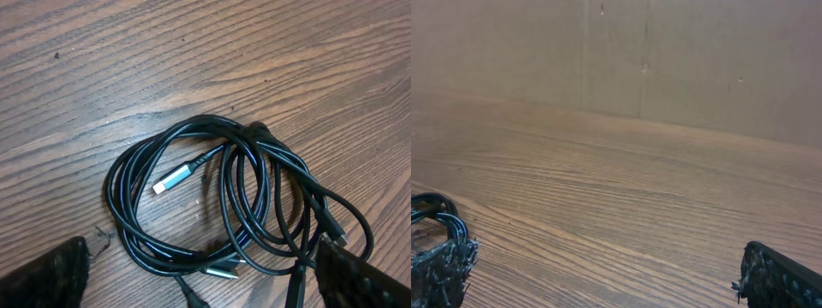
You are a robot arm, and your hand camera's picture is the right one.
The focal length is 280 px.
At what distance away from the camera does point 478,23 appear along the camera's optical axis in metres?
0.692

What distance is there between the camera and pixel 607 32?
0.591m

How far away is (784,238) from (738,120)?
0.298m

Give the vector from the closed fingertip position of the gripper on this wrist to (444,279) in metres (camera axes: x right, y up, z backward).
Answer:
(-0.046, -0.002, 0.017)

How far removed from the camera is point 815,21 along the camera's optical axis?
46.8cm

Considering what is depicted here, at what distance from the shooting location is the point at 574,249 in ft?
1.025

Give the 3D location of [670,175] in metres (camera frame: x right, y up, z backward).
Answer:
(0.086, -0.035, -0.446)

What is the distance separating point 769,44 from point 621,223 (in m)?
0.420

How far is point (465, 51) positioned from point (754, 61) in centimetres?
71.4

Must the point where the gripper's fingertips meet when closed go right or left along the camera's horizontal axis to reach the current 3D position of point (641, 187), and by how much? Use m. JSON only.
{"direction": "right", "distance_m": 0.040}

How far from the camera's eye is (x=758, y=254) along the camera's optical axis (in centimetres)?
8.8

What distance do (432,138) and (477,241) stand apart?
0.331 m

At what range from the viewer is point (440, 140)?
0.533 meters

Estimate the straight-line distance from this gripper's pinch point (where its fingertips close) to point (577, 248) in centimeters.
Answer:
23.4

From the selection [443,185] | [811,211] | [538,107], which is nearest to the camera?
[811,211]

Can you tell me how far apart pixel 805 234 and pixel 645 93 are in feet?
1.302

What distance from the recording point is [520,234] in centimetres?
32.9

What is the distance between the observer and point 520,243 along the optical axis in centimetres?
31.7

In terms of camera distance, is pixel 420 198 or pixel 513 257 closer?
pixel 513 257

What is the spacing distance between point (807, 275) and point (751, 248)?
0.075 ft

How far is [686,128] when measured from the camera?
606 millimetres

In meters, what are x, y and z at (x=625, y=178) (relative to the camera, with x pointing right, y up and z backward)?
(0.014, -0.038, -0.438)

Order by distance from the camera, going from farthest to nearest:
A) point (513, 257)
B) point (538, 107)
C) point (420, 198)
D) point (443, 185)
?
point (538, 107) > point (443, 185) > point (420, 198) > point (513, 257)

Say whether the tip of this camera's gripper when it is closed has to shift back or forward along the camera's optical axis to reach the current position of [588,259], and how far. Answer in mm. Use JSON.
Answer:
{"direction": "forward", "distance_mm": 207}

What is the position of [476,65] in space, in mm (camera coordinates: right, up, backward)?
(-386, 244, -749)

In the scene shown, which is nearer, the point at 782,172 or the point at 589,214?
the point at 589,214
